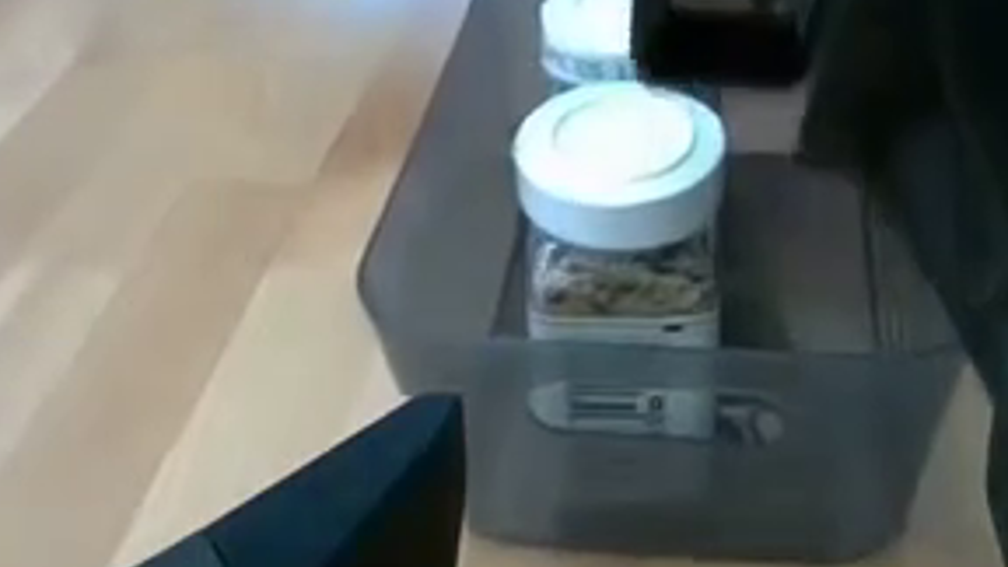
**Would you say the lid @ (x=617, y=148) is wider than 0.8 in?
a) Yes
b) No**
a

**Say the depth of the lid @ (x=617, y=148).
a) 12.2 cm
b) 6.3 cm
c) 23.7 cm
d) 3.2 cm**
c

